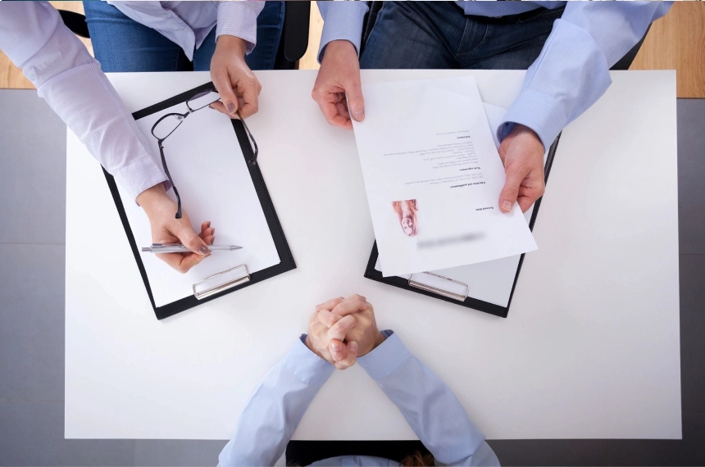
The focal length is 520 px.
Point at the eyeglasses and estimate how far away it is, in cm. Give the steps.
Pixel: (175, 124)
Endpoints: (161, 160), (219, 99)
Apparent span = √((219 − 161)² + (160 − 99)²) = 84 px
True span ≈ 13.2 cm
Depth = focal length × true span / apparent span = 520 × 13.2 / 84 = 81.7 cm
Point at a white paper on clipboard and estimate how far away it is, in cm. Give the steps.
Pixel: (205, 201)
Endpoints: (192, 294), (198, 111)
Apparent span = √((198 − 192)² + (294 − 111)²) = 183 px
True span ≈ 28.4 cm
Depth = focal length × true span / apparent span = 520 × 28.4 / 183 = 80.7 cm
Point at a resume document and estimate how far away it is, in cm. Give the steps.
Pixel: (434, 177)
Endpoints: (401, 82), (465, 264)
Apparent span = √((465 − 401)² + (264 − 82)²) = 193 px
True span ≈ 28.4 cm
Depth = focal length × true span / apparent span = 520 × 28.4 / 193 = 76.5 cm
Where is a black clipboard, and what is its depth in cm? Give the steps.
Pixel: (262, 199)
Endpoints: (184, 92), (226, 292)
Apparent span = √((226 − 184)² + (292 − 92)²) = 204 px
True span ≈ 31.5 cm
Depth = focal length × true span / apparent span = 520 × 31.5 / 204 = 80.3 cm
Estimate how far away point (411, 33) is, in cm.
100.6
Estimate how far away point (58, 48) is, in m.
0.748
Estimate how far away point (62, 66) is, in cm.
75.8
